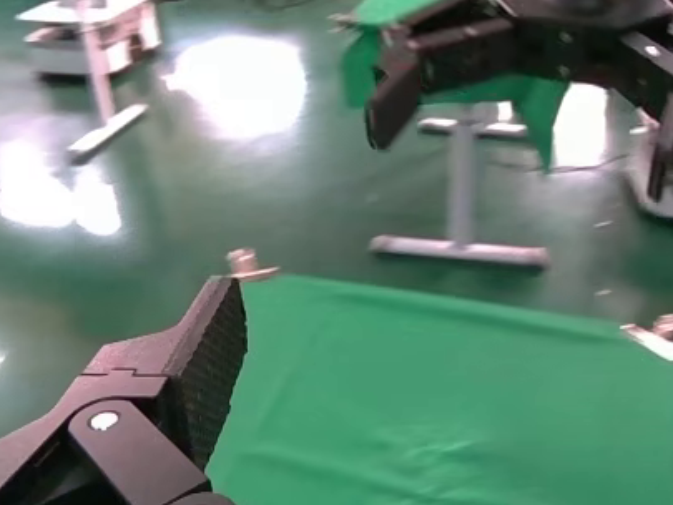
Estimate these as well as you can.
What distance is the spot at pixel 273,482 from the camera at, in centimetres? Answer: 66.0cm
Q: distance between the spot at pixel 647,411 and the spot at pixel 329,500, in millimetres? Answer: 332mm
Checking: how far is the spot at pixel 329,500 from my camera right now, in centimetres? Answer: 64.0cm
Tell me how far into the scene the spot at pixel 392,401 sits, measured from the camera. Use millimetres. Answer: 740mm
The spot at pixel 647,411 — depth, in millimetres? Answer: 701mm
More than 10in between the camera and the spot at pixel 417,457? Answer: yes
